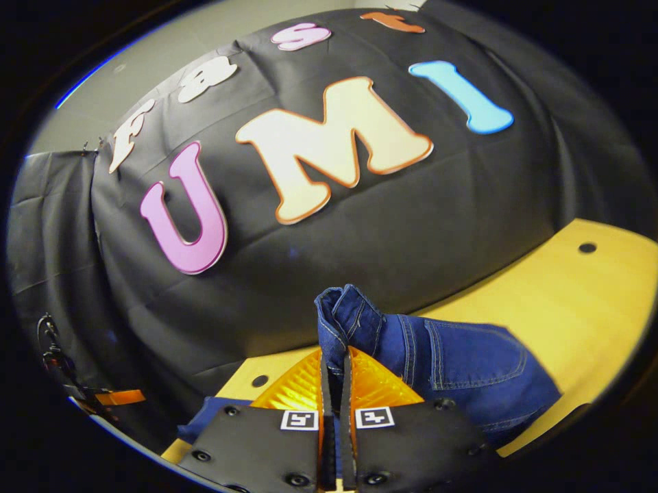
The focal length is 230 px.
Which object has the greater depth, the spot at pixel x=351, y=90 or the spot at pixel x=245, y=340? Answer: The spot at pixel x=245, y=340 is the farther one.
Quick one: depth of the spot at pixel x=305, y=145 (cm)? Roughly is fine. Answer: 45 cm.
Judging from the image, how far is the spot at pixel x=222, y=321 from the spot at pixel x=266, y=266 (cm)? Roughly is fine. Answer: Looks like 27 cm.
